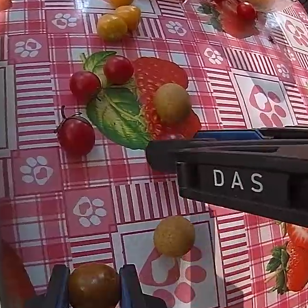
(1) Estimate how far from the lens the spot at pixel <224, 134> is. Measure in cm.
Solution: Approximately 18.4 cm.
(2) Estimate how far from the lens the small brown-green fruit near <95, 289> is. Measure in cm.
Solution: Approximately 10.2 cm.
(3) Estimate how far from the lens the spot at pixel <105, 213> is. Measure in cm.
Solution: Approximately 17.4 cm.
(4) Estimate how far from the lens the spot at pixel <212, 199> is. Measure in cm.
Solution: Approximately 10.2 cm.
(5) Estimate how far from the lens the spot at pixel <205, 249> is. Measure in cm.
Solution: Approximately 19.3 cm.
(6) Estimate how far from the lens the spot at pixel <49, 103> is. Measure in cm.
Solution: Approximately 18.4 cm.
